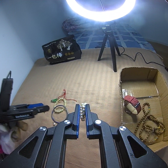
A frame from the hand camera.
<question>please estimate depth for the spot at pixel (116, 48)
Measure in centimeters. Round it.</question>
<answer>About 36 cm.</answer>
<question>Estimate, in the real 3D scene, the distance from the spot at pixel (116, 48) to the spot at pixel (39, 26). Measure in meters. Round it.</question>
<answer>About 0.79 m.</answer>
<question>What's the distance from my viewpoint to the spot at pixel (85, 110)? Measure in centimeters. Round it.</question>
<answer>About 10 cm.</answer>
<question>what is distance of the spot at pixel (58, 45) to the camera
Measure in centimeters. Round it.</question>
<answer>About 42 cm.</answer>
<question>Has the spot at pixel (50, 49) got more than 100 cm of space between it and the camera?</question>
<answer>No.</answer>
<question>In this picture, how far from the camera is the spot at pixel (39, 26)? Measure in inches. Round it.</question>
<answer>About 23 in.</answer>
